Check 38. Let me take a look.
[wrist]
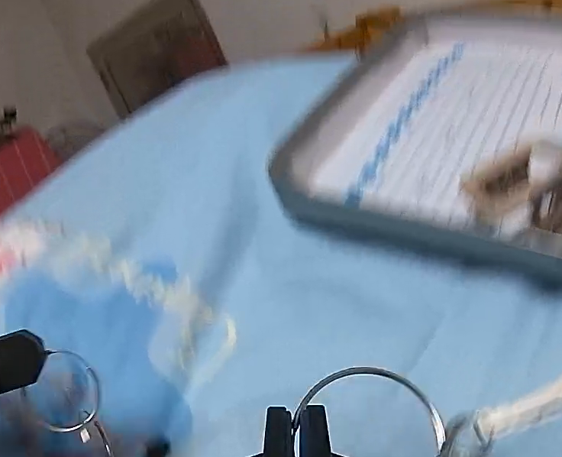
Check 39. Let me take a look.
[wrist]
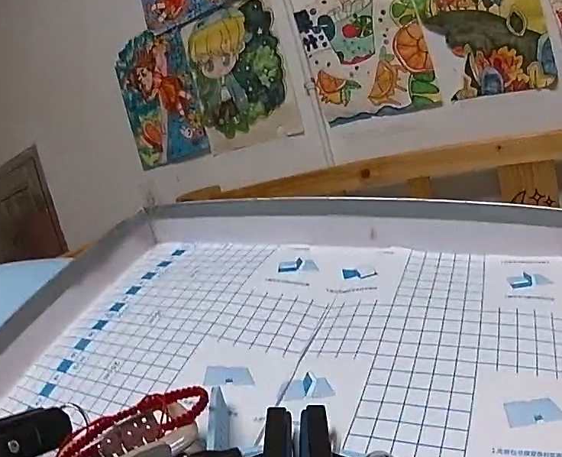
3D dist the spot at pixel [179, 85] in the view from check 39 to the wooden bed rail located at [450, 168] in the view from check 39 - 0.70 metres.
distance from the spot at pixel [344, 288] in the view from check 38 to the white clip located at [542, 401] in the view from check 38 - 0.12 metres.
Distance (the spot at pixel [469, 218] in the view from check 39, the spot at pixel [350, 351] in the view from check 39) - 0.13 metres.
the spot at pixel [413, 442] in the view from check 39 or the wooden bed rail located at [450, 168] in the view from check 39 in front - The spot at pixel [413, 442] in the view from check 39.
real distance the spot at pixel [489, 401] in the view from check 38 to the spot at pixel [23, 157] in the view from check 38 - 2.20 metres.
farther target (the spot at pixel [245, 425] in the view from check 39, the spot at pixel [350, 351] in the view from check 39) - The spot at pixel [350, 351] in the view from check 39.
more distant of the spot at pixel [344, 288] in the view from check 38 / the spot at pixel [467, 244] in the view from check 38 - The spot at pixel [344, 288] in the view from check 38.
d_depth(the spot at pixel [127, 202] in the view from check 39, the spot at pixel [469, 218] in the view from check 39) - 1.07 metres.
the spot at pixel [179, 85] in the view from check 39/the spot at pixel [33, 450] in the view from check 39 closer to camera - The spot at pixel [33, 450] in the view from check 39.
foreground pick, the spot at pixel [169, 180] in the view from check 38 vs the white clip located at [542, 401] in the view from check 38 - The white clip located at [542, 401] in the view from check 38.
